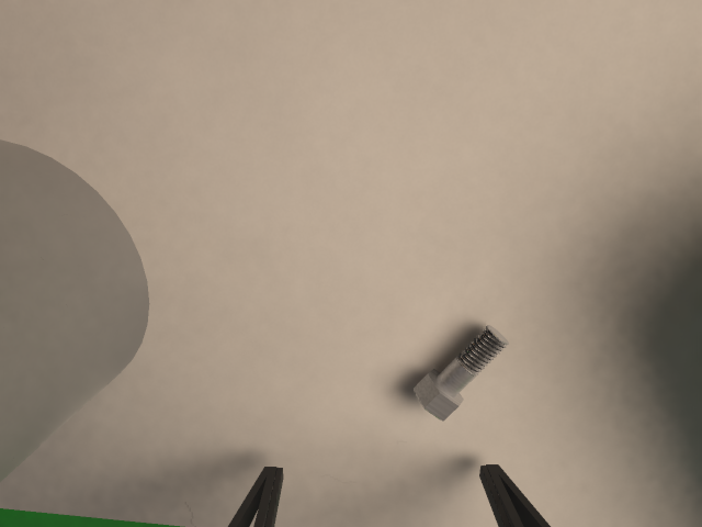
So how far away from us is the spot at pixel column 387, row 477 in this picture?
13.8 centimeters

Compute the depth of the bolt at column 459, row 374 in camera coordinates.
11.3 centimeters

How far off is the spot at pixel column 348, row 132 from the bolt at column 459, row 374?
7.5 centimeters

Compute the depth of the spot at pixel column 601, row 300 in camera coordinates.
11.3 centimeters

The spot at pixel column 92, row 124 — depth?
10.8 centimeters

